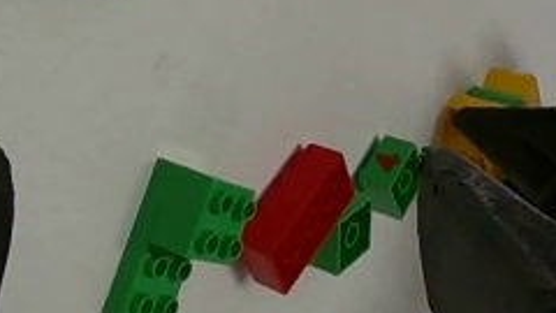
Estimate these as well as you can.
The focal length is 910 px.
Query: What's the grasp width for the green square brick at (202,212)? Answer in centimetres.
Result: Roughly 4.1 centimetres.
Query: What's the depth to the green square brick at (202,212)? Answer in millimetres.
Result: The camera is 341 millimetres from the green square brick at (202,212).
